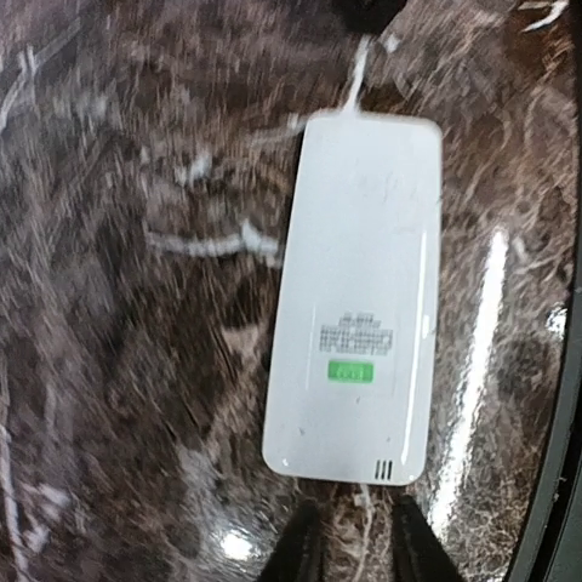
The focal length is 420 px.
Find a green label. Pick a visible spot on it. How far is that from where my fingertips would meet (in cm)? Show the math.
Where the fingertips would meet: pixel (358, 512), depth: about 9.2 cm
Green label: pixel (357, 372), depth: about 13.5 cm
Ahead = object depth - fingertip depth = 13.5 - 9.2 = 4.3 cm
Right of the fingertips: about 0.0 cm
Down from the fingertips: about -2.8 cm
Straight-line distance = sqrt(ahead^2 + right^2 + down^2) = sqrt(4.3^2 + 0.0^2 + (-2.8)^2) = 5.1 cm
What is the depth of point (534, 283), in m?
0.160
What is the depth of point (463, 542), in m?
0.137
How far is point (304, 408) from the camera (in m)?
0.132
